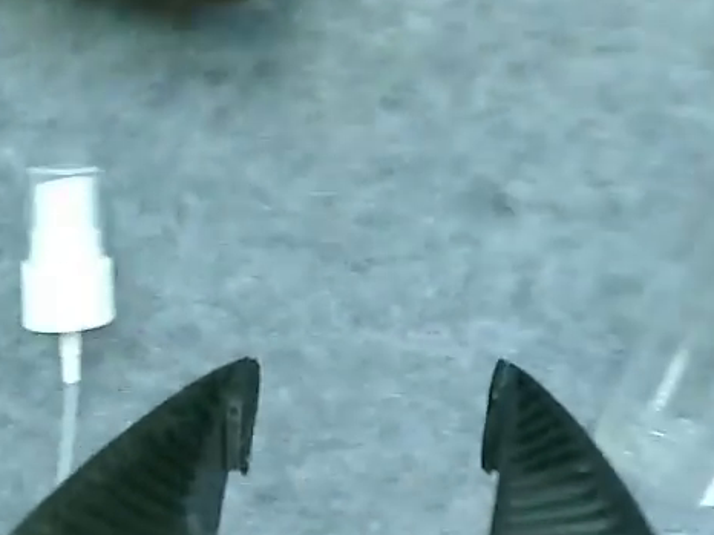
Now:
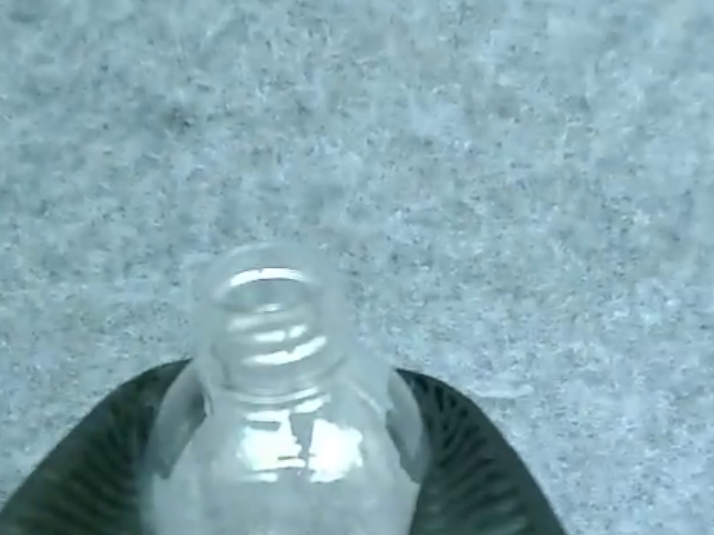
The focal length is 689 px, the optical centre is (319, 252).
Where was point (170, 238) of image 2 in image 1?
[466, 303]
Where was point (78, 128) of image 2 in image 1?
[412, 202]
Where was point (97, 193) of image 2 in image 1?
[412, 259]
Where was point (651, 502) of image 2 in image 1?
out of view
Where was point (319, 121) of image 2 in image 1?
[623, 223]
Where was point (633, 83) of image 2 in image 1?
out of view
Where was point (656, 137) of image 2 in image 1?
out of view
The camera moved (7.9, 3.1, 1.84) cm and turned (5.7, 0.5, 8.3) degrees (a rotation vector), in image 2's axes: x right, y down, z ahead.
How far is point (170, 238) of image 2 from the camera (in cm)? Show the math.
Match in image 1: (466, 303)
Lens distortion: small
Corrected for the turn = (466, 303) rotated by (-5.7, -0.5, -8.3) degrees = (472, 351)
Disparity in x = 472 - 170 = 302 px
Pixels from centre = 472 - 319 = 153 px
Depth = (focal length * move right - pixels from centre * move ahead) / disparity = (689 * 7.9 - 153 * 1.84) / 302 = (5443.1 - 281.52) / 302 = 5161.58 / 302 = 17.1 cm
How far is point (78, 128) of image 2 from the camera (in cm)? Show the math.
Match in image 1: (412, 202)
Lens distortion: small
Corrected for the turn = (412, 202) rotated by (-5.7, -0.5, -8.3) degrees = (402, 258)
Disparity in x = 402 - 78 = 324 px
Pixels from centre = 402 - 319 = 83 px
Depth = (focal length * move right - pixels from centre * move ahead) / disparity = (689 * 7.9 - 83 * 1.84) / 324 = (5443.1 - 152.72) / 324 = 5290.38 / 324 = 16.3 cm
